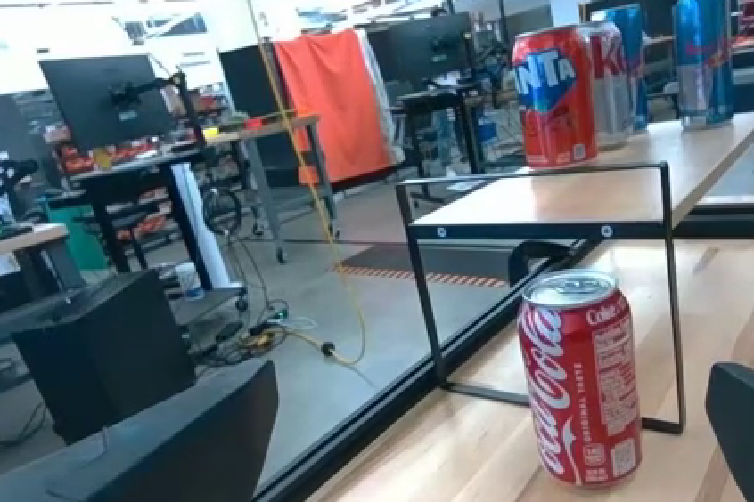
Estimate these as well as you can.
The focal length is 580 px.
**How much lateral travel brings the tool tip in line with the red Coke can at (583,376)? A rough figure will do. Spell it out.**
right three inches

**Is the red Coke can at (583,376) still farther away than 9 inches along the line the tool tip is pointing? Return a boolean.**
false

